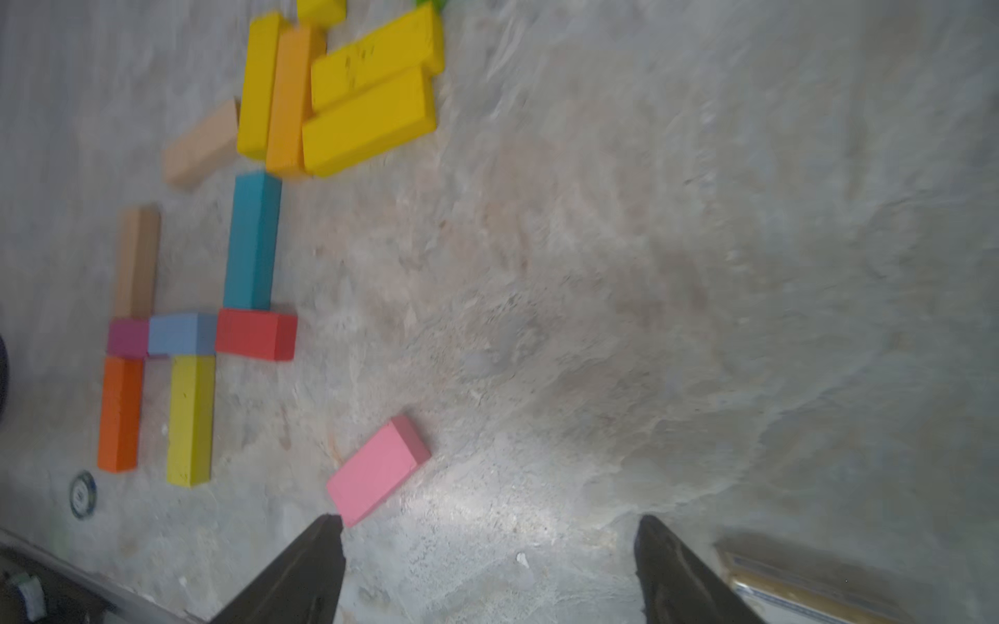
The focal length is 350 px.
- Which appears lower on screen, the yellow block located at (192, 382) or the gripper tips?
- In the camera image, the gripper tips appear lower than the yellow block located at (192, 382).
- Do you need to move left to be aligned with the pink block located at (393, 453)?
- Yes
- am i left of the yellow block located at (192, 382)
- No
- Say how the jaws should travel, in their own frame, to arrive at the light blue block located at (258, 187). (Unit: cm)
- Looks like 16 cm left, 6 cm up and 20 cm forward.
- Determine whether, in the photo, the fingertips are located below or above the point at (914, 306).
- The fingertips appear below the point at (914, 306) in the photo.
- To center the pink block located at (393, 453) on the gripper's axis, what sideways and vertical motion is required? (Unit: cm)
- Aligning the claw with the pink block located at (393, 453) in the end effector's frame takes 5 cm left and 5 cm down.
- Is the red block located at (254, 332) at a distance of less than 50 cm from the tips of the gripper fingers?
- Yes
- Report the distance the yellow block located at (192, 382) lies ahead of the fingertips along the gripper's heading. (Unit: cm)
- 15 cm along the approach axis.
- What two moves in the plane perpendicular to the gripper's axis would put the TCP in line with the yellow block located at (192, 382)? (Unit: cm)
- In the gripper's own frame, pointing the fingers straight at the yellow block located at (192, 382) calls for a shift of 22 cm left and 6 cm down.
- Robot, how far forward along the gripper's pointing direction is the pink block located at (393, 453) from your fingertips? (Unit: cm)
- The pink block located at (393, 453): 8 cm.
